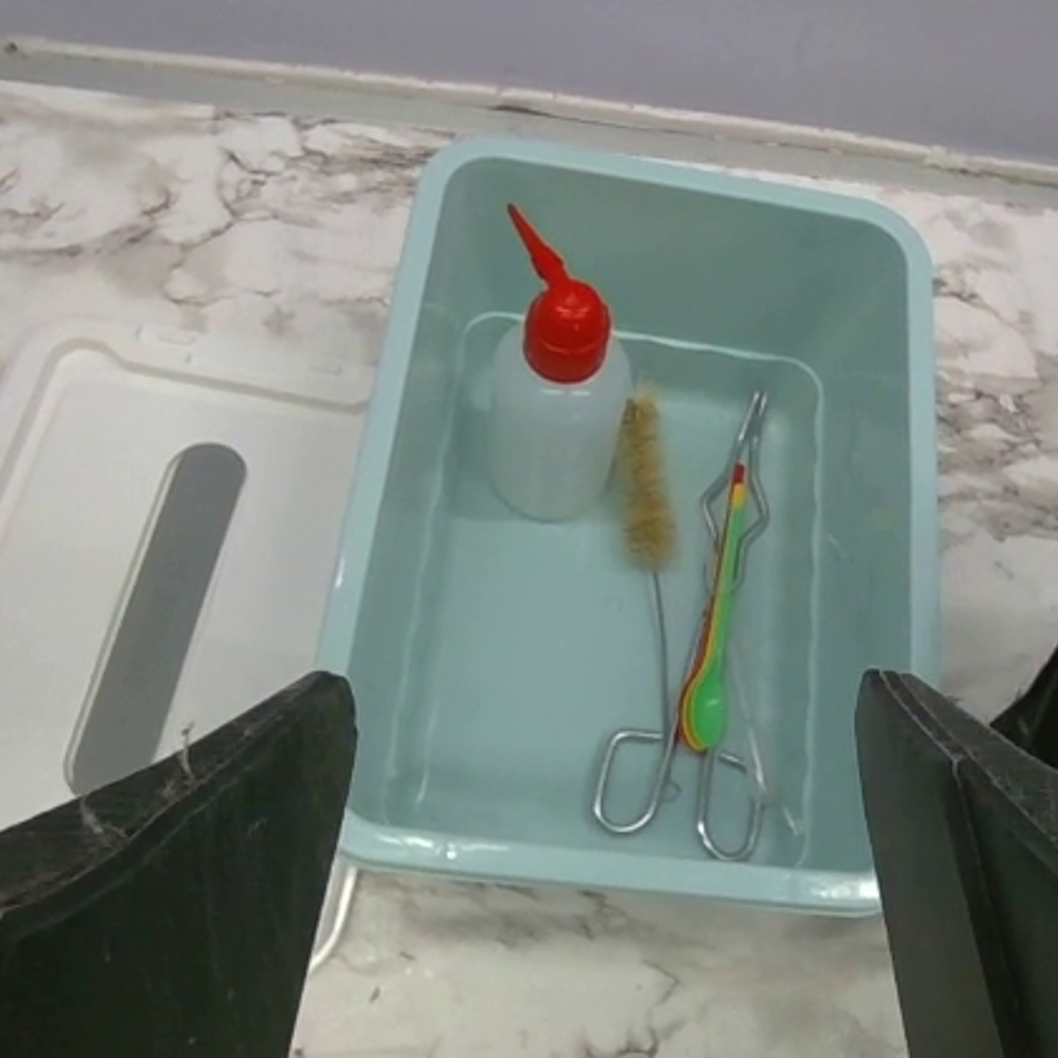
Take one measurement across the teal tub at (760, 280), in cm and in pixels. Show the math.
True size ≈ 21.3 cm
Edge pixels: (351, 489), (935, 578)
Apparent size = √((935 − 351)² + (578 − 489)²) = 591 px
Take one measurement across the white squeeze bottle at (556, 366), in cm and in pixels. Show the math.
True size ≈ 5.6 cm
Edge pixels: (493, 360), (628, 373)
Apparent size = √((628 − 493)² + (373 − 360)²) = 136 px
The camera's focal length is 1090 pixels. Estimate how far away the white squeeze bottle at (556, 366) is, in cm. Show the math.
Depth = focal length × true size / apparent size = 1090 × 5.6 / 136 = 44.9 cm
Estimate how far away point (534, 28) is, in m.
0.60
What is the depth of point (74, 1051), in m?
0.07
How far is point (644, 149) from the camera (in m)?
0.65
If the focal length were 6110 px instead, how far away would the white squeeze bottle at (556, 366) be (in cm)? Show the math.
Depth = focal length × true size / apparent size = 6110 × 5.6 / 136 = 251.6 cm
